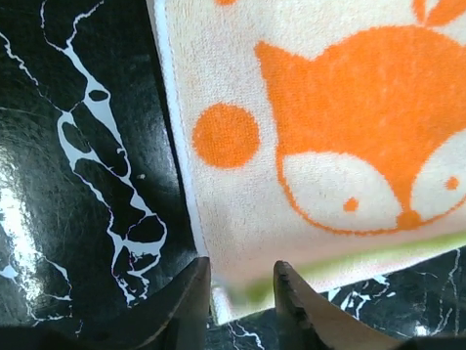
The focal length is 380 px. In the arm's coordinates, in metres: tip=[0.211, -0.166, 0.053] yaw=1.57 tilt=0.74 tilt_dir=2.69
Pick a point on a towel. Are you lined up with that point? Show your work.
Towel: at (363, 125)
Where the gripper would land if lowered straight down: (211, 244)
Offset right in the picture ≈ 0.080 m
Offset up in the picture ≈ 0.057 m
Picture right, in the arm's axes = (cos(yaw), sin(yaw)) = (cos(1.57), sin(1.57)) = (0.001, 1.000)
Picture up, in the arm's axes = (-sin(yaw), cos(yaw)) = (-1.000, 0.001)
Move = offset right × picture right + offset up × picture up = 0.080 × (0.001, 1.000) + 0.057 × (-1.000, 0.001) = (-0.057, 0.080) m
New position = tip + move = (0.211, -0.166) + (-0.057, 0.080) = (0.154, -0.086) m
Length of the move = √((-0.057)² + 0.080²) = 0.098 m
Lined up (within 0.02 m)? 0.098 ≥ 0.02, so no
